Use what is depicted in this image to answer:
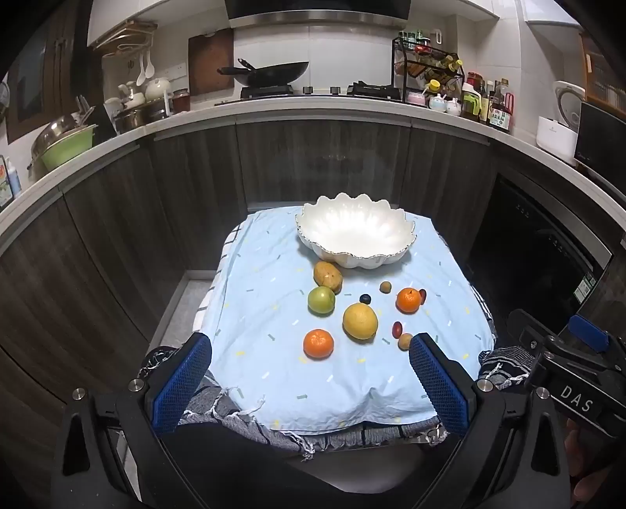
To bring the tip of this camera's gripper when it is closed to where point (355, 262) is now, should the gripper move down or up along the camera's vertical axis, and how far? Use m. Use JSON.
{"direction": "up", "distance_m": 0.042}

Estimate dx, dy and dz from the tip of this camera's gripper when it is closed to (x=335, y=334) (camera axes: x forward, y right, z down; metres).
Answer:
(0.250, 0.042, 0.077)

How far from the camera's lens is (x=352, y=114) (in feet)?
2.111

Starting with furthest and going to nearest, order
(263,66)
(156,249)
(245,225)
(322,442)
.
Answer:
(263,66), (156,249), (245,225), (322,442)

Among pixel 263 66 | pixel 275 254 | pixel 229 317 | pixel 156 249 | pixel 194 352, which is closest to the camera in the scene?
pixel 194 352

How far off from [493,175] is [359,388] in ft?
3.027

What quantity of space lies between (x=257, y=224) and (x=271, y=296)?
0.268 m

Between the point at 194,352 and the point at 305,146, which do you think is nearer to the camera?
the point at 194,352

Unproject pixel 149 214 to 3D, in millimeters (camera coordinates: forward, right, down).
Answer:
(766, -620, -201)

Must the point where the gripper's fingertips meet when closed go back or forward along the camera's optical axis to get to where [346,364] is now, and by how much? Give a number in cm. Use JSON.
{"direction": "forward", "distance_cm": 20.7}

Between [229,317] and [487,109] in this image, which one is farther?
[487,109]

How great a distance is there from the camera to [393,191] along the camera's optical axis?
32.15 inches

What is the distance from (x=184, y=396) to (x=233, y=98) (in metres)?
1.367

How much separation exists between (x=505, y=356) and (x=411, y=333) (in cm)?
17.4

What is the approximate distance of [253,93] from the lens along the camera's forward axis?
75.7 centimetres

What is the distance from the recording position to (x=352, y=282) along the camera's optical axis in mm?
477

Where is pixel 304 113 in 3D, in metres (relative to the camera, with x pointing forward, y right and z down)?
(0.646, -0.015, -0.479)

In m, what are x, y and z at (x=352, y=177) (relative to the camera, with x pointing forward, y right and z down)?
(0.789, 0.148, -0.310)

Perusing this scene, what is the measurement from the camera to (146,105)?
0.843m

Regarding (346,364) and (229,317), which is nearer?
(346,364)

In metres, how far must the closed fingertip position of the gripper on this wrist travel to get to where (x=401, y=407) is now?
0.267

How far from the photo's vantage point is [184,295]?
1055mm

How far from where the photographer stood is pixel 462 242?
0.938 metres

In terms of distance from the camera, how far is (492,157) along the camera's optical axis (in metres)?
0.663

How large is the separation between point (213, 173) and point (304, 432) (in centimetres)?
83.1

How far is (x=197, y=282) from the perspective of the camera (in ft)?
3.672
